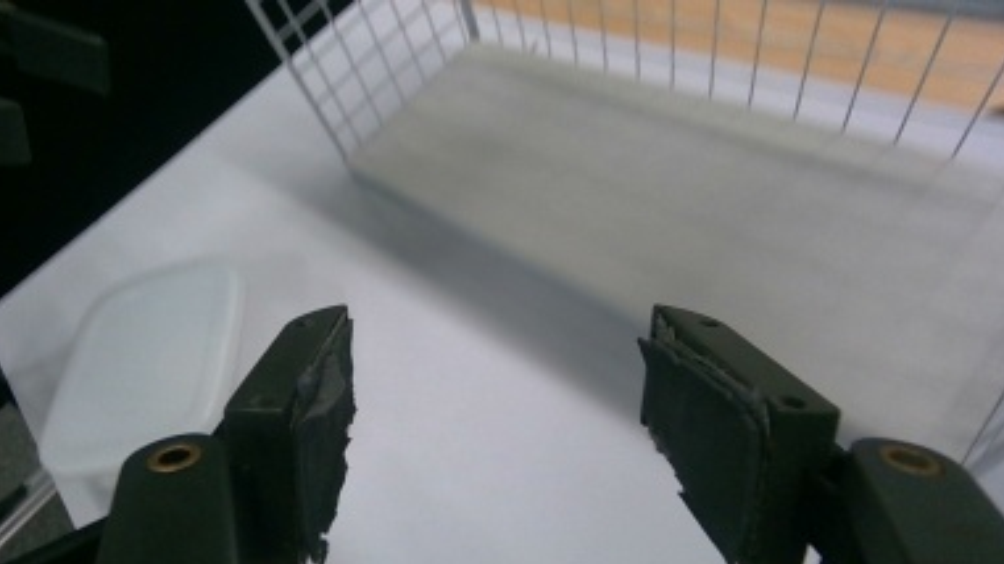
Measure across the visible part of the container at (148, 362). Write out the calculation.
Real size ≈ 13.0 cm
Edge pixels: (39, 455), (243, 296)
Size in the image = √((243 − 39)² + (455 − 296)²) = 259 px
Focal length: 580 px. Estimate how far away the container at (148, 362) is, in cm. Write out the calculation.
Distance = focal length × real size ÷ size in the image = 580 × 13.0 ÷ 259 = 29.1 cm
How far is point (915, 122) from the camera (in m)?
0.30
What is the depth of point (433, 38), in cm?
49.4
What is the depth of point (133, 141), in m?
0.92
